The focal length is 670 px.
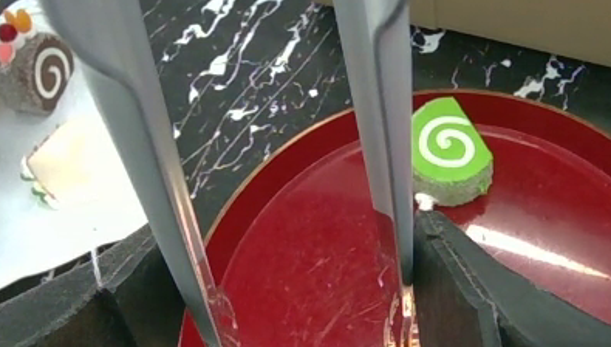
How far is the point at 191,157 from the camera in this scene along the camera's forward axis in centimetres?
47.5

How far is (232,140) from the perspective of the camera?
0.474m

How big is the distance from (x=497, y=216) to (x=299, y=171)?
0.129 m

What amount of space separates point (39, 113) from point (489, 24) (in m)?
0.330

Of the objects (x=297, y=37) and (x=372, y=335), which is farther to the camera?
(x=297, y=37)

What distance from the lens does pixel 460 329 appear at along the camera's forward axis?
9.1cm

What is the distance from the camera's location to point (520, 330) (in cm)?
7.9

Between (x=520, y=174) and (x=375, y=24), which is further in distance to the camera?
(x=520, y=174)

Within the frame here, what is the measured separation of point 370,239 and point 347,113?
0.082m

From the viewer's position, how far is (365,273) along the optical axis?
40.6cm

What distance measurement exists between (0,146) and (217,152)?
16.6 centimetres

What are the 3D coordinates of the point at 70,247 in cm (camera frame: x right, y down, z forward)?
(-15.4, 4.8, 45.0)

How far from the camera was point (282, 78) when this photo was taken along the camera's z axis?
1.608 ft

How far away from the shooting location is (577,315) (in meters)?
0.088

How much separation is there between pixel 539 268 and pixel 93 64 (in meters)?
0.358

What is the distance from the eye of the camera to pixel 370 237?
415mm

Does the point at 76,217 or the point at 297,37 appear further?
the point at 297,37

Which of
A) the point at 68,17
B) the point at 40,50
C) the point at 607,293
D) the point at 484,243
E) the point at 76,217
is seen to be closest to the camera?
the point at 68,17

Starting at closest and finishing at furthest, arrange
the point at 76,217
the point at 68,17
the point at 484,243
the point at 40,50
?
the point at 68,17 → the point at 484,243 → the point at 76,217 → the point at 40,50

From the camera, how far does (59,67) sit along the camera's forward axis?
0.508 meters

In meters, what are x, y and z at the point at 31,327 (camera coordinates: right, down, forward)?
(-0.034, 0.019, 0.084)

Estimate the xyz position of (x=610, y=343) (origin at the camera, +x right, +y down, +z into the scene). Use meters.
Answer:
(0.034, 0.019, 0.073)

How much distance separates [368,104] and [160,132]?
0.029 m
